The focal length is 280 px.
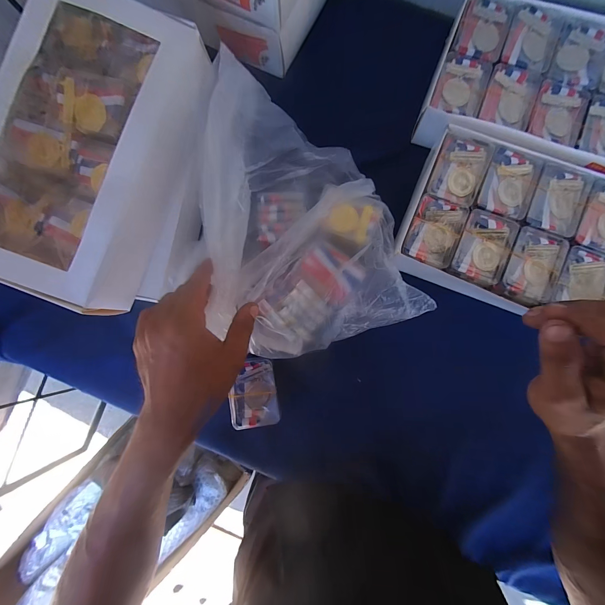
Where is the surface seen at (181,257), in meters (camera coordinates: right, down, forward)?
(-0.144, -0.054, 0.341)

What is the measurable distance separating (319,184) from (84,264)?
0.26m

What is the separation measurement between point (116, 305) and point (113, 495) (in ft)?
0.58

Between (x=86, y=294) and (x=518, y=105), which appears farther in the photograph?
(x=518, y=105)

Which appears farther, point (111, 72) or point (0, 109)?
point (111, 72)

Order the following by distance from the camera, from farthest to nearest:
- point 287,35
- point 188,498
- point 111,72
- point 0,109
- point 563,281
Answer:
point 188,498, point 287,35, point 563,281, point 111,72, point 0,109

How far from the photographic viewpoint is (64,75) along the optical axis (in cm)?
27.8

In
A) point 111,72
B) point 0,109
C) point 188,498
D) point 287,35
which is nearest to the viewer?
point 0,109

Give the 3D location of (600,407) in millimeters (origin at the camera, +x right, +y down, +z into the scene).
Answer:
(218, 77, 208)

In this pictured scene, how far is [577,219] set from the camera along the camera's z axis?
1.071 ft

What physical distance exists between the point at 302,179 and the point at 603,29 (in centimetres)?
40.0

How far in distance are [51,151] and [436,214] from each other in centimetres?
41.8

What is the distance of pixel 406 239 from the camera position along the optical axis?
0.33 m

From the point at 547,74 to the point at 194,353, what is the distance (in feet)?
1.67

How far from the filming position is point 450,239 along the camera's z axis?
1.091 feet

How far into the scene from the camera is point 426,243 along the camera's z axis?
0.34m

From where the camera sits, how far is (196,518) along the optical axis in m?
0.56

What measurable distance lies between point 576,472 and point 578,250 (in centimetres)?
23.2

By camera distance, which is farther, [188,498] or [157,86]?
[188,498]

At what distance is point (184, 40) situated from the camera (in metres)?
0.28

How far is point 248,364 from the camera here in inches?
13.43

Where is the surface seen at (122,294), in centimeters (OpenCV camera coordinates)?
(-19.7, -0.9, 31.0)

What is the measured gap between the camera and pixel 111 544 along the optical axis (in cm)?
24.0
